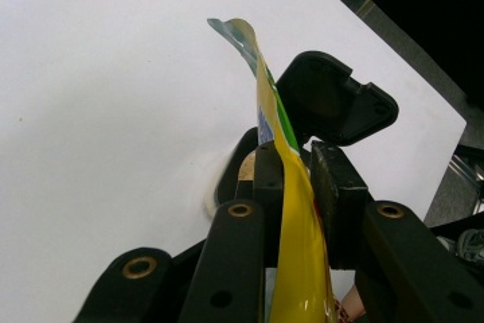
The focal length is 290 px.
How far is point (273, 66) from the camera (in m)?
0.342
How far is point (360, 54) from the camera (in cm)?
39.5
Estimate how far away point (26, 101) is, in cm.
24.7
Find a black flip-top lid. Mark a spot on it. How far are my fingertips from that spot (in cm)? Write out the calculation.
Where the fingertips would meet: at (293, 166), depth: about 11.2 cm
Black flip-top lid: at (339, 111), depth: about 19.3 cm
Forward = object depth - fingertip depth = 19.3 - 11.2 = 8.1 cm
Right of the fingertips: about 3.8 cm
Down from the fingertips: about -3.5 cm
Total distance = sqrt(forward^2 + right^2 + down^2) = sqrt(8.1^2 + 3.8^2 + (-3.5)^2) = 9.6 cm
